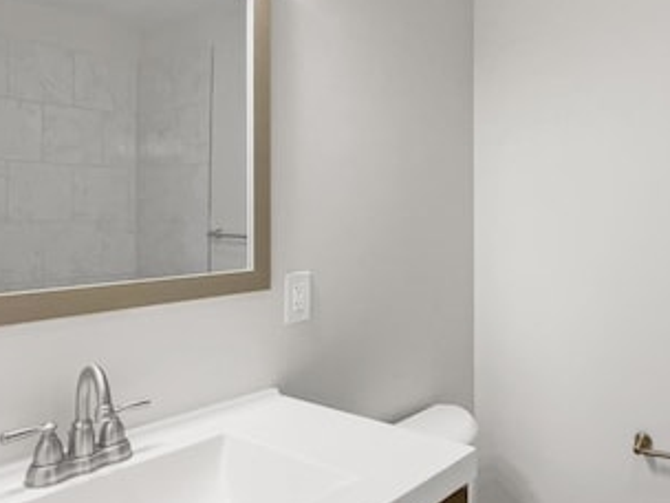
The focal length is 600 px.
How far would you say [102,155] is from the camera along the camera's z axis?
45.6 inches

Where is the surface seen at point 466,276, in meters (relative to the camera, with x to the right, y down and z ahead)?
(0.46, 0.08, 2.05)

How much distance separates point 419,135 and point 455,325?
644 millimetres

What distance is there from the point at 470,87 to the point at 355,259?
83 cm

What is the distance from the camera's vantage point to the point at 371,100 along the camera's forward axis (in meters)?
1.64

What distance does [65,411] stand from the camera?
3.68 ft

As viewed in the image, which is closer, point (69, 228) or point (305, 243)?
point (69, 228)

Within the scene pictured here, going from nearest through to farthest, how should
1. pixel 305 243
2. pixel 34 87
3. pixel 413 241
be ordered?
pixel 34 87
pixel 305 243
pixel 413 241

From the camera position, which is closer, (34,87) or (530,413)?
(34,87)

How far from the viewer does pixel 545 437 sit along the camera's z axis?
6.35 ft

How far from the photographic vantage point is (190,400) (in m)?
1.29

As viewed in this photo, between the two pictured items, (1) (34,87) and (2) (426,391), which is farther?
(2) (426,391)

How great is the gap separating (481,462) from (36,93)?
1.77 metres

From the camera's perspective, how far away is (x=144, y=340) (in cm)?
122

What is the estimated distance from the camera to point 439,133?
1.89 m

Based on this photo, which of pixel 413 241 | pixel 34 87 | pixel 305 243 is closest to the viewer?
pixel 34 87

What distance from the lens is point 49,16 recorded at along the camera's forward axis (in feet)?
3.57

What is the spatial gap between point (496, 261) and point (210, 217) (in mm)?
1086

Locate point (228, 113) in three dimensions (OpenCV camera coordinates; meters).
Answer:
(-0.22, -0.30, 1.32)

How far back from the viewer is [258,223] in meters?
1.38

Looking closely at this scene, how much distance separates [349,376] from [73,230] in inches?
31.0

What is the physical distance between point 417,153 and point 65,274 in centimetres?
104

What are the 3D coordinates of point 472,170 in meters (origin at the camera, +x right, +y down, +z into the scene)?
(0.49, -0.29, 2.06)
